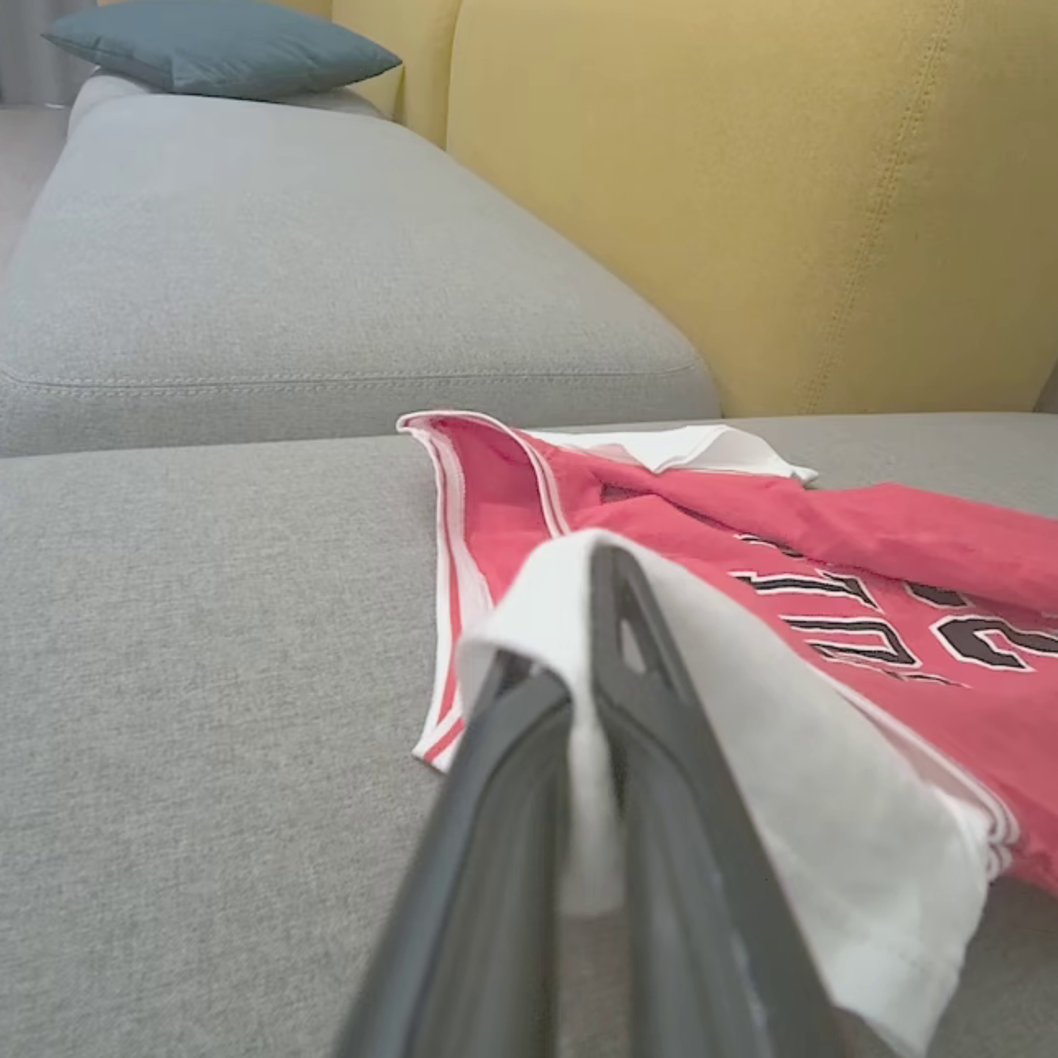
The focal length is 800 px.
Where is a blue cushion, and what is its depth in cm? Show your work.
Location: (220, 45)
Endpoints: (45, 33), (399, 60)
Apparent size = √((399 - 45)² + (60 - 33)²) = 355 px
Actual size ≈ 65.1 cm
Depth = focal length · actual size / apparent size = 800 · 65.1 / 355 = 146.7 cm
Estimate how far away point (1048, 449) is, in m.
0.52
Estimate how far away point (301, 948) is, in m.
0.17
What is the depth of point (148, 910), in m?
0.17
